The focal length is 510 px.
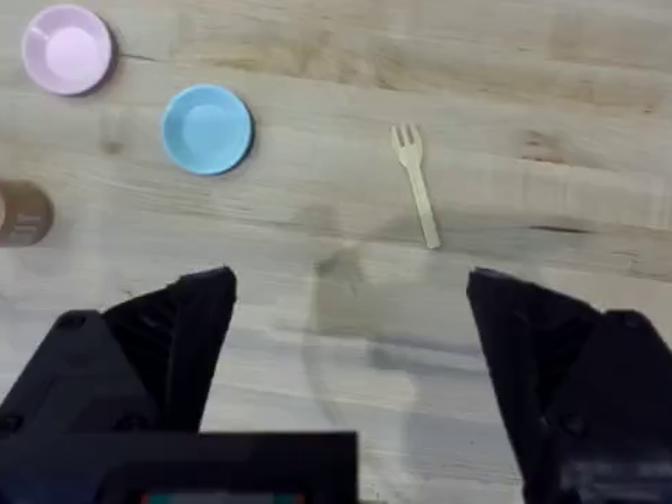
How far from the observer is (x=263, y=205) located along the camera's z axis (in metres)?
0.463

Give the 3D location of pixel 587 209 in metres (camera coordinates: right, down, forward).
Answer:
(0.227, -0.039, 0.456)

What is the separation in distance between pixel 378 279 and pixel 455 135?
0.484 feet

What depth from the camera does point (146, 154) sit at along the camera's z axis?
0.464m

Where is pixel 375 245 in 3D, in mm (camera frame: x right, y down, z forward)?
(36, -6, 461)

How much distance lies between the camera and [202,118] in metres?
0.458

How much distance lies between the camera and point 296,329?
464 mm

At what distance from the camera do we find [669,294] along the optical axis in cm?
45.5

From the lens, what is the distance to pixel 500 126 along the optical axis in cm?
45.7

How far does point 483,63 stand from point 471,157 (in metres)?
0.085

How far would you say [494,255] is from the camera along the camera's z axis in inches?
18.06

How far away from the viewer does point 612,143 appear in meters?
0.454

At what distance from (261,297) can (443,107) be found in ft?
0.779

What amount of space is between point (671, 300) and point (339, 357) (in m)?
0.304
